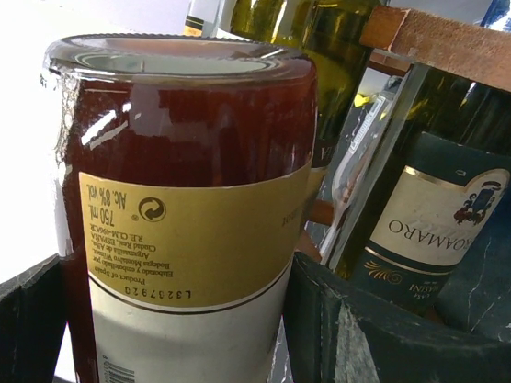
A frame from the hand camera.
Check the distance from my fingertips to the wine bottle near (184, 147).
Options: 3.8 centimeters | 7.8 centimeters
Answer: 7.8 centimeters
